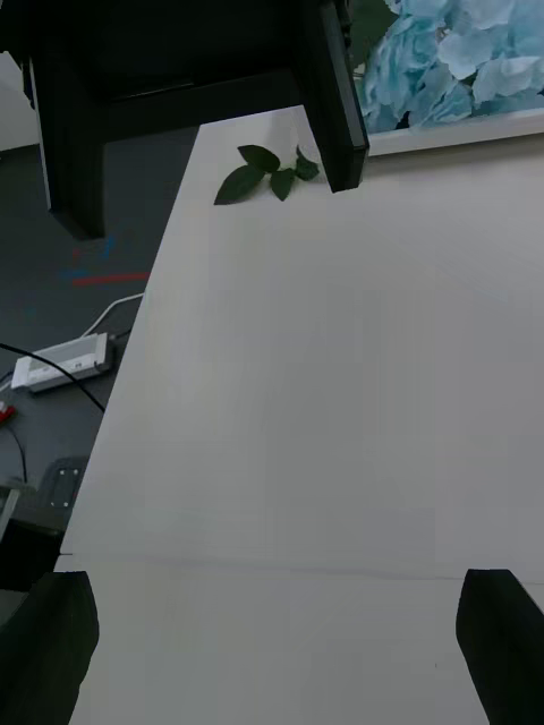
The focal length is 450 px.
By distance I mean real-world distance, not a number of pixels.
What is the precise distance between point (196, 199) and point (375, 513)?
46.4cm

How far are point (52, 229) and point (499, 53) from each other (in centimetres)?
208.4

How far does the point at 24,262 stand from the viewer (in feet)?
6.543

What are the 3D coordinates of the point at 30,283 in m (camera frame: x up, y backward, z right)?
(0.343, -1.887, -1.006)

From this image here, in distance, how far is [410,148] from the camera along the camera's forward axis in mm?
502

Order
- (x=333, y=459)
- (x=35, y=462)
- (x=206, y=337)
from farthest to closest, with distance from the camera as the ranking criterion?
(x=35, y=462)
(x=206, y=337)
(x=333, y=459)

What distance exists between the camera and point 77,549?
36.0 cm

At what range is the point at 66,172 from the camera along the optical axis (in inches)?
5.35

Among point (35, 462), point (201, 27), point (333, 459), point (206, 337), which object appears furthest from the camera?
point (35, 462)

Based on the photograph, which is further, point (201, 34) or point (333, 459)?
point (333, 459)

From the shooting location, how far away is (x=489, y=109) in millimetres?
473

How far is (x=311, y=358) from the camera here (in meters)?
0.406

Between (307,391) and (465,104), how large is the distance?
1.156 ft

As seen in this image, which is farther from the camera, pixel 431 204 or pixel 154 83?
pixel 431 204

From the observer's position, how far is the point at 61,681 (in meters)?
0.082

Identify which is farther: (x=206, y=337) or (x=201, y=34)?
(x=206, y=337)

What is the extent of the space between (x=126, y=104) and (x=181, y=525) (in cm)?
28.9

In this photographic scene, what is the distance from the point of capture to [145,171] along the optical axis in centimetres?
217.0

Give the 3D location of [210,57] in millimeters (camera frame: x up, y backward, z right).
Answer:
(112, -161, -20)

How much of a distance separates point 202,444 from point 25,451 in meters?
1.265

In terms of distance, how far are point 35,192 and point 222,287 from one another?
2351 mm

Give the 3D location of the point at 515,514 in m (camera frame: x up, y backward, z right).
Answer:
(-0.101, -0.294, 0.166)

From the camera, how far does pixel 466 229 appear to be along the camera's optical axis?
0.445 m
